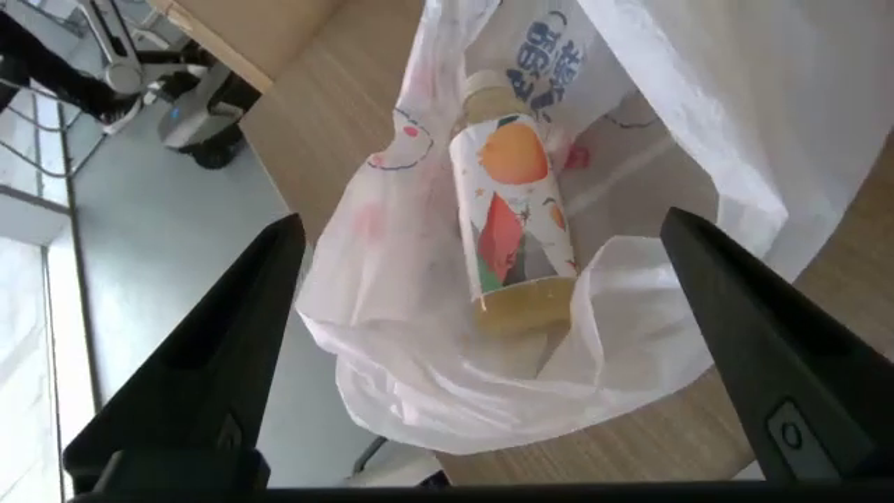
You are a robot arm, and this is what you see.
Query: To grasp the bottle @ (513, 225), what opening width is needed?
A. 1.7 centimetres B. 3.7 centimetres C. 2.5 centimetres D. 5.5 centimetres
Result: D
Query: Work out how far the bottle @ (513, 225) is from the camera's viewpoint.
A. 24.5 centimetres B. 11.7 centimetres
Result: A
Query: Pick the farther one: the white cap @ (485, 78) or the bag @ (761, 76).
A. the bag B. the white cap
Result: B
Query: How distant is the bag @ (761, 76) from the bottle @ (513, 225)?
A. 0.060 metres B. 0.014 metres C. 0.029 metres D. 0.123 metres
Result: D
